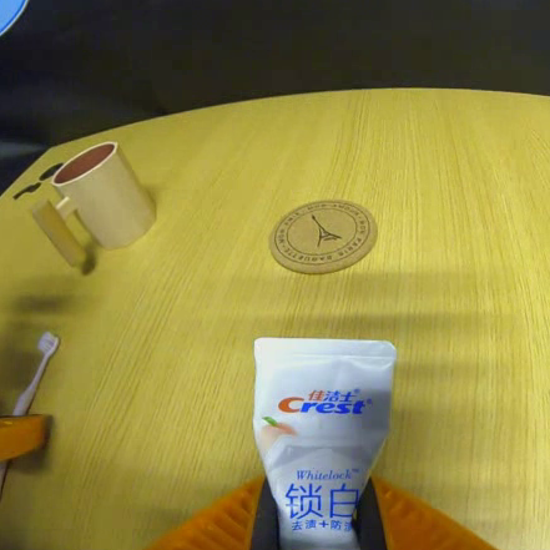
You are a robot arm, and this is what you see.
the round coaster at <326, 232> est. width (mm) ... 90
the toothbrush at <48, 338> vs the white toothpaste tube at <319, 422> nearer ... white toothpaste tube
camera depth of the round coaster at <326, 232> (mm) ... 345
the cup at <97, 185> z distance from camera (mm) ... 323
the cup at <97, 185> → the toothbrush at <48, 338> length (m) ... 0.169
